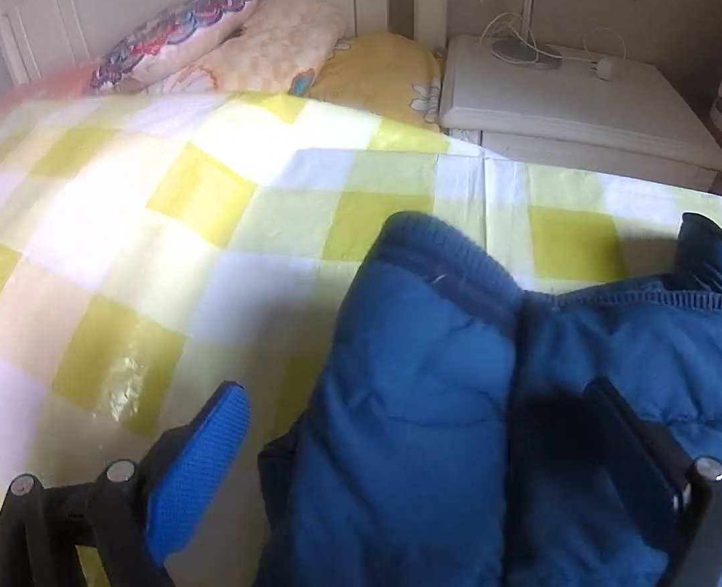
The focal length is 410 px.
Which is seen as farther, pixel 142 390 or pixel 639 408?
pixel 142 390

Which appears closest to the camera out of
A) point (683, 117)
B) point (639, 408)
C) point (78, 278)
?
point (639, 408)

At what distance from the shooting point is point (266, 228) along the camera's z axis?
23.7 centimetres

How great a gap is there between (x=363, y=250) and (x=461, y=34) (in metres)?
0.822

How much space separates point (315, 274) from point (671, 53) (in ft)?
3.413

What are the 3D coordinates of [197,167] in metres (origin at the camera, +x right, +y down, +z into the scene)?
(-0.103, -0.076, 0.233)

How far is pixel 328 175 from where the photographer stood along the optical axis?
0.855 ft

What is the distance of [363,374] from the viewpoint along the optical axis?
103 mm

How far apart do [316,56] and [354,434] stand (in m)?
0.730

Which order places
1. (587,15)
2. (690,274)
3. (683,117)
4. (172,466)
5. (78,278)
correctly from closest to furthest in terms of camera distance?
(172,466), (690,274), (78,278), (683,117), (587,15)

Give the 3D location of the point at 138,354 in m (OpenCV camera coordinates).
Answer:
(-0.109, 0.031, 0.178)

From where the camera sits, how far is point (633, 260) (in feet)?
0.650

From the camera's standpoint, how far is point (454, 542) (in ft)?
0.277

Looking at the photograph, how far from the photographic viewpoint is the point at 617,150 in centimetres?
53.7

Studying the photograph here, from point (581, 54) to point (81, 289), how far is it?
38.37 inches

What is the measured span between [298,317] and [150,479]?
13.1 centimetres

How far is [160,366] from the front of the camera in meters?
0.183

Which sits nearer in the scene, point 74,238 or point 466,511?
point 466,511

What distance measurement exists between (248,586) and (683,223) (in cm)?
27.3

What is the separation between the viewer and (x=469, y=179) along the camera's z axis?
0.247 meters

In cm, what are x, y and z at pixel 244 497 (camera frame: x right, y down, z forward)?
(-5.0, 8.3, 15.0)

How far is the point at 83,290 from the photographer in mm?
177
